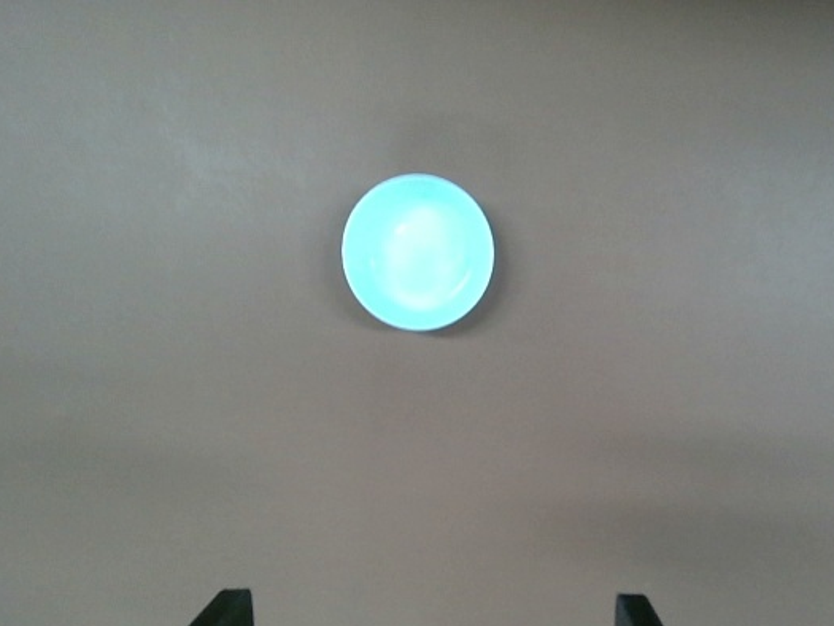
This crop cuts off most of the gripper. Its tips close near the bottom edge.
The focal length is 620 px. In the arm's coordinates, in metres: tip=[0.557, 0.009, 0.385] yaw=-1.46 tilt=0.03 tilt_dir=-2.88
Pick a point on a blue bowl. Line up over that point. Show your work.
Blue bowl: pixel (417, 253)
Going straight down, the gripper lands at: (462, 389)
Offset right in the picture ≈ -0.035 m
Offset up in the picture ≈ 0.117 m
Picture right, in the arm's axes = (cos(yaw), sin(yaw)) = (cos(-1.46), sin(-1.46)) = (0.111, -0.994)
Picture up, in the arm's axes = (-sin(yaw), cos(yaw)) = (0.994, 0.111)
Move = offset right * picture right + offset up * picture up = -0.035 * (0.111, -0.994) + 0.117 * (0.994, 0.111) = (0.112, 0.048) m
New position = tip + move = (0.557, 0.009) + (0.112, 0.048) = (0.669, 0.057) m
Length of the move = sqrt(0.112^2 + 0.048^2) = 0.122 m
Already lined up (within 0.02 m)? 0.122 >= 0.02, so no
